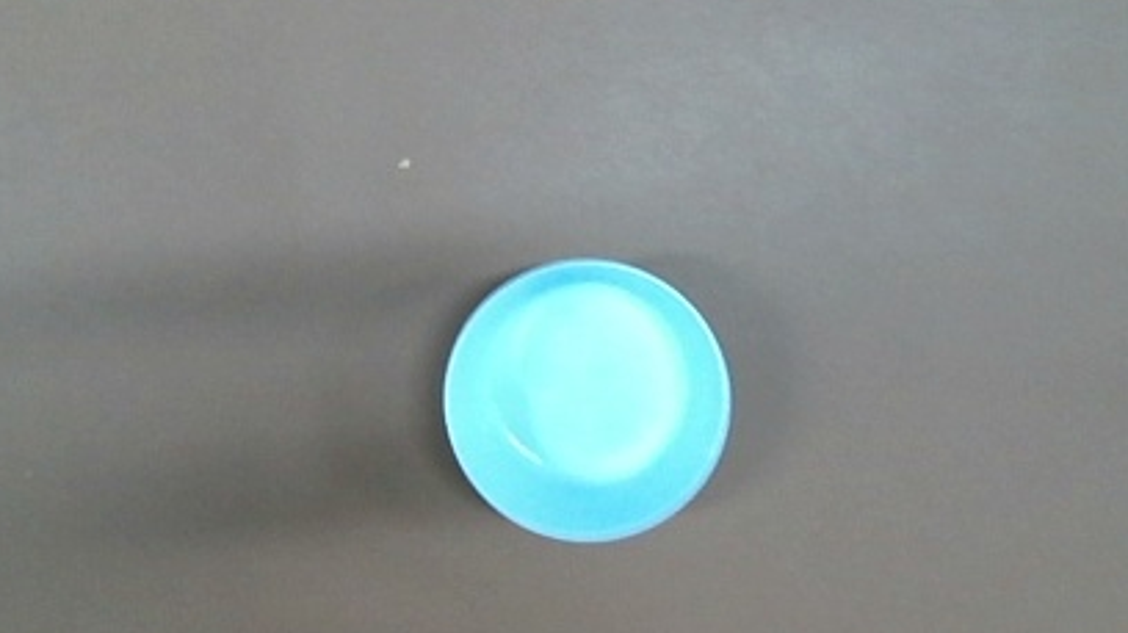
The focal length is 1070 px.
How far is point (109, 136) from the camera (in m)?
0.486
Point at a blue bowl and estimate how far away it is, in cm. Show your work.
Pixel: (587, 388)
Endpoints: (443, 400), (728, 400)
Size in the image = 728 - 443 = 285 px
Physical size ≈ 12.6 cm
Depth = focal length × physical size / size in the image = 1070 × 12.6 / 285 = 47.3 cm
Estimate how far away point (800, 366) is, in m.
0.492
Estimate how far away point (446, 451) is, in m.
0.501
